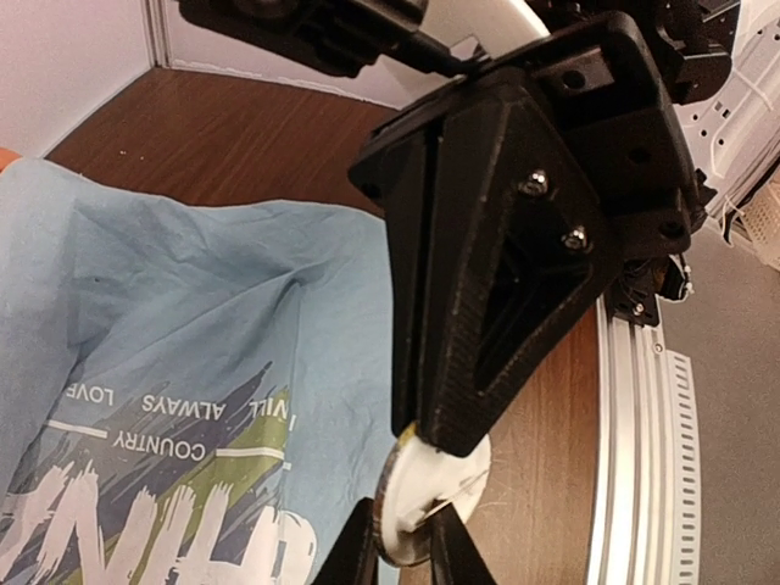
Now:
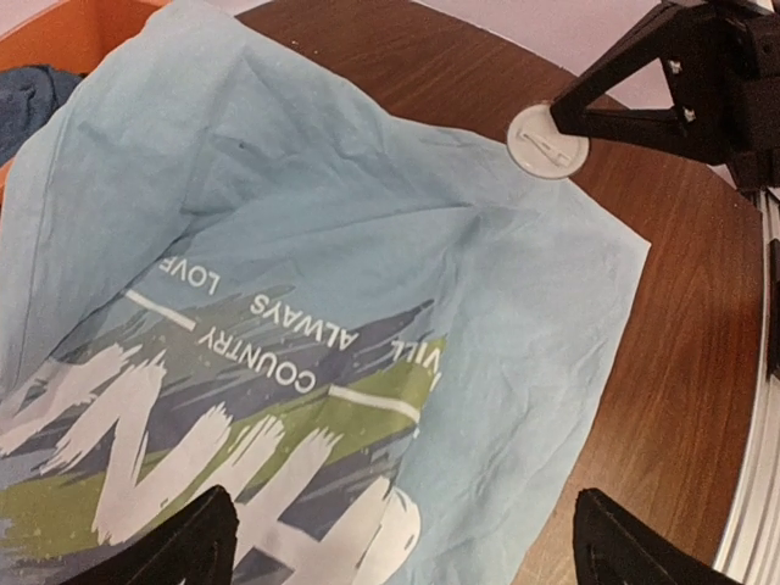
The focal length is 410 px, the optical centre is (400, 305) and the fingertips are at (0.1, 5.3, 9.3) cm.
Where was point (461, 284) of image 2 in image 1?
[292, 341]
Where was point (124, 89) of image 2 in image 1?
out of view
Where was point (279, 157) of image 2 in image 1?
[129, 279]
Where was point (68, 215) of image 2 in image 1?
out of view
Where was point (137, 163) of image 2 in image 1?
[23, 324]
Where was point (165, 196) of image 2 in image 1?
[52, 341]
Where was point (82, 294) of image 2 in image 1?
[17, 435]
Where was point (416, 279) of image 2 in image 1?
[256, 348]
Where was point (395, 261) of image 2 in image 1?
[237, 338]
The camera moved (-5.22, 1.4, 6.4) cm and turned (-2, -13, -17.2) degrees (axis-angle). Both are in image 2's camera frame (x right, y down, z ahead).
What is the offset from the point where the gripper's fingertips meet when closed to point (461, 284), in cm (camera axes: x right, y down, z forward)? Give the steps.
Same point in image 1: (292, 341)
Lens distortion: small
With the camera's turn undone = (292, 341) rotated by (2, 13, 17.2) degrees = (383, 307)
Shift in x = 383 - 461 = -78 px
Pixels from centre = 383 - 400 = -17 px
Depth = (focal length * move right - pixels from centre * move ahead) / shift = (410 * (-5.22) - (-17) * 6.4) / (-78) = (-2140.2 - (-108.8)) / (-78) = -2031.4 / (-78) = 26.0 cm
Right of the camera = (x - centre x) * depth / focal length = (461 - 400) * 26.0 / 410 = 3.9 cm
Down from the camera = (y - centre y) * depth / focal length = (284 - 305) * 26.0 / 410 = -1.3 cm
Offset = (right, down, depth) - fingertips = (3.9, -1.3, 26.0) - (0.1, 5.3, 9.3) = (3.8, -6.6, 16.7) cm
Between the fingers? no
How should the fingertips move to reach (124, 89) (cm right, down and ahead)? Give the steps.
Same point in image 1: out of view, so can't triangulate
Estimated depth ~ 16.6 cm
Right of the camera ~ -14.9 cm
Down from the camera ~ -11.6 cm
Offset = (right, down, depth) - fingertips = (-14.9, -11.6, 16.6) - (0.1, 5.3, 9.3) = (-15.0, -16.9, 7.3) cm
Between the fingers? no
